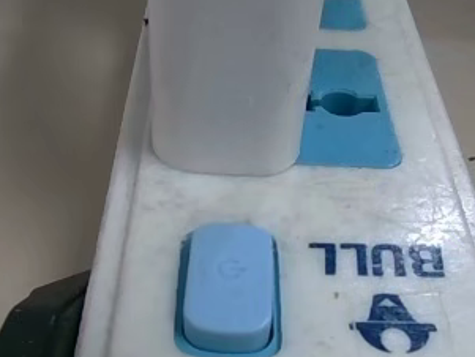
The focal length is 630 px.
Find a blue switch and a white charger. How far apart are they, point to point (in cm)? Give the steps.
Blue switch: at (228, 286), depth ≈ 7.7 cm
White charger: at (240, 16), depth ≈ 7.8 cm
Gap in the image plane ≈ 3.4 cm
Depth gap = 7.8 − 7.7 = 0.1 cm
Distance = √(gap in the image plane² + depth gap²) = √(3.4² + 0.1²) = 3.4 cm
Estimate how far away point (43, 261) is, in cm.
11.7
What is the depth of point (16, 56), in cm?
15.8
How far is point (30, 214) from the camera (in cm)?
12.4
